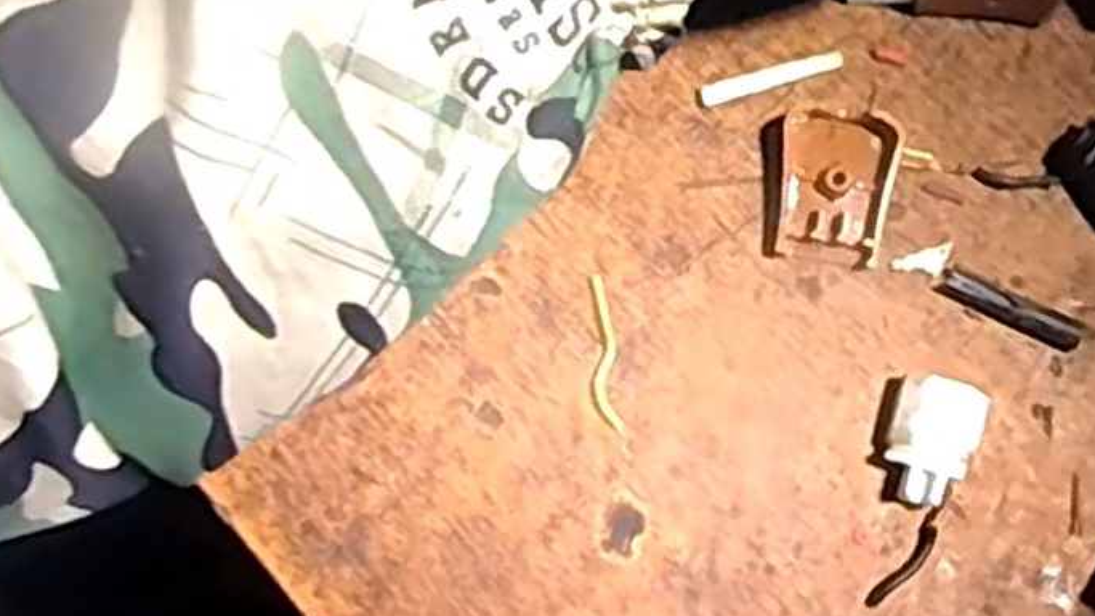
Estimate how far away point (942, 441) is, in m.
0.31
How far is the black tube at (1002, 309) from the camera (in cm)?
32.8
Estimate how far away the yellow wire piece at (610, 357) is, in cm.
32.2
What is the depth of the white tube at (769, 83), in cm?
34.0
